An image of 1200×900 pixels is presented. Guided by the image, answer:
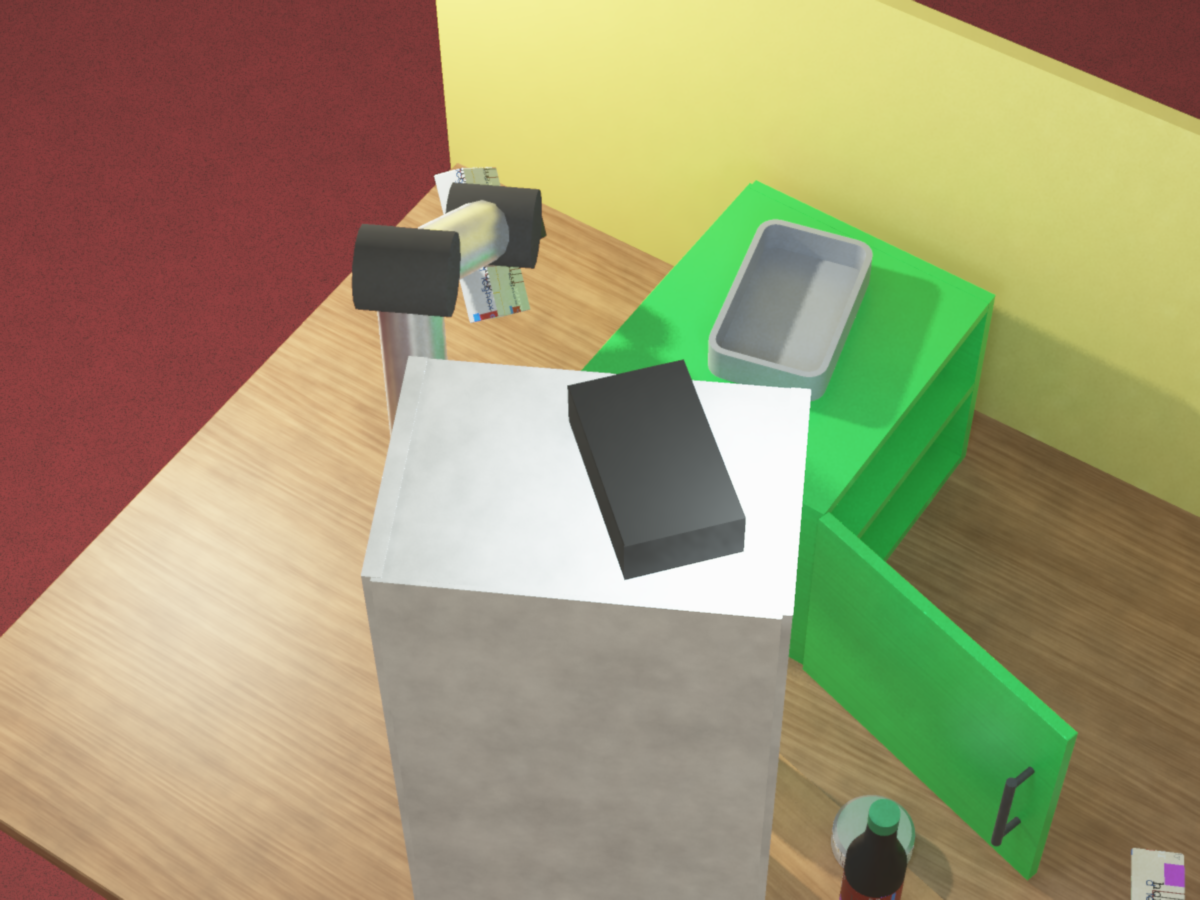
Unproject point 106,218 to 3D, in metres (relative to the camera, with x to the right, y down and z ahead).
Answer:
(-0.843, -0.395, 3.975)

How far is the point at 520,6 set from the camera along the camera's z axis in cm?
274.2

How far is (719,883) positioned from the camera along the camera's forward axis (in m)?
2.03

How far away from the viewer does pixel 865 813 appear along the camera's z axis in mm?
2411

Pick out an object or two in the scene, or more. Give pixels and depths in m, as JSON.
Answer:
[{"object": "bottle", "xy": [876, 857], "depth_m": 2.226}, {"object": "box", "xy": [656, 469], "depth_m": 1.715}]

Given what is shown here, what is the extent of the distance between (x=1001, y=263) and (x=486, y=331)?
654 mm

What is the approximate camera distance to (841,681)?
2494 mm

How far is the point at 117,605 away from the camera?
262.2 cm

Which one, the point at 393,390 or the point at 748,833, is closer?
the point at 748,833

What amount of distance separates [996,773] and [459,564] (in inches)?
32.23

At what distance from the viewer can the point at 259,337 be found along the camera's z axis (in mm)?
3809

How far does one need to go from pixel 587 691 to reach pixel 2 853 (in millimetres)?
1702

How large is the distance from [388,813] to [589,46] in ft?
3.02

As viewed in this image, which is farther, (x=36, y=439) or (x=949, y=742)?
(x=36, y=439)

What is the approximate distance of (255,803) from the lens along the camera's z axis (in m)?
2.47

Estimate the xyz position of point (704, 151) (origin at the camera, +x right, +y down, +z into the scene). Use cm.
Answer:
(12.3, -35.1, 273.3)

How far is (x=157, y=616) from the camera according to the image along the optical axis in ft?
8.57

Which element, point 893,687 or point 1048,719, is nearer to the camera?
point 1048,719
